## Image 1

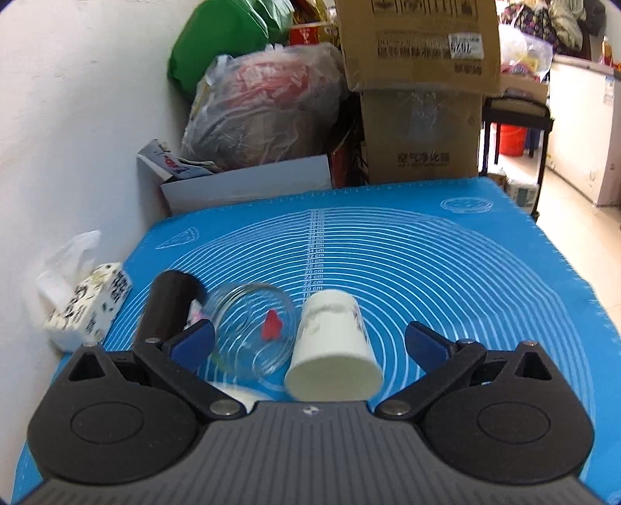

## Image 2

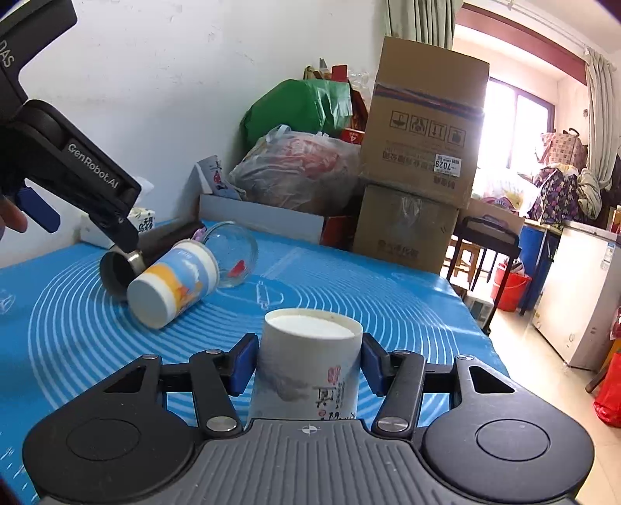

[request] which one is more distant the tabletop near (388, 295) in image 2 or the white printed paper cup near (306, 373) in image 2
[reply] The tabletop
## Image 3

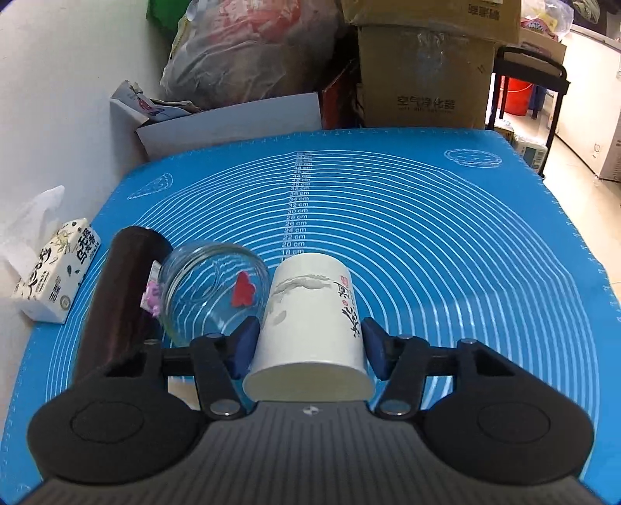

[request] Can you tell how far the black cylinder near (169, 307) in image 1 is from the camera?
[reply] Roughly 23.3 centimeters
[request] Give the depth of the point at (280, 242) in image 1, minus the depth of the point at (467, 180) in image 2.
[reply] -12.5 centimeters
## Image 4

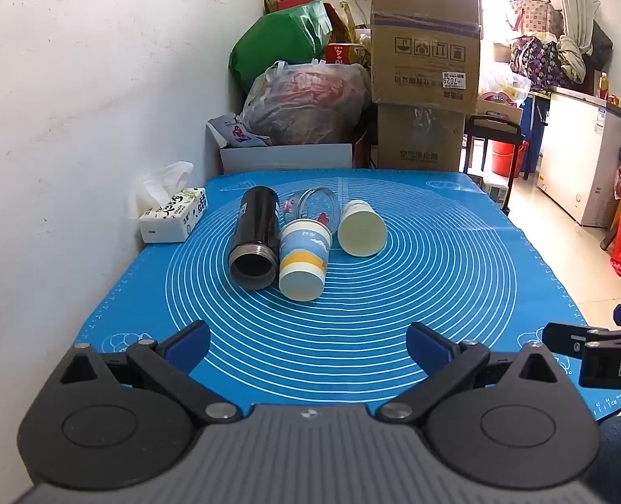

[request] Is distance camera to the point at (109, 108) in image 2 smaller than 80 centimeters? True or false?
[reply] True
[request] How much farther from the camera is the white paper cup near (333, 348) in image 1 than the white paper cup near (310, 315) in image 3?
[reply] 3.3 centimeters
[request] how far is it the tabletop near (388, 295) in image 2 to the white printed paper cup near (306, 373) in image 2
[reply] Roughly 35.3 centimeters
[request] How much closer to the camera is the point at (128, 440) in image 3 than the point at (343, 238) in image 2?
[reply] 72.1 centimeters
